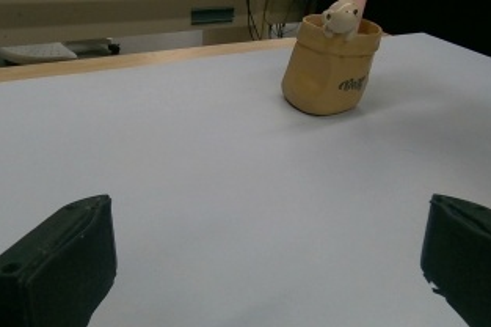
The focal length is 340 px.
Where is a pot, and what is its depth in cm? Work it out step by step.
Position in the image: (331, 66)
Endpoints: (292, 52), (367, 76)
Size in the image = √((367 - 292)² + (76 - 52)²) = 79 px
Real size ≈ 7.5 cm
Depth = focal length × real size / size in the image = 340 × 7.5 / 79 = 32.3 cm
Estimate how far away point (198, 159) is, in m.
0.262
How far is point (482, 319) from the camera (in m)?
0.076
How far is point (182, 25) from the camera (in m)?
1.457
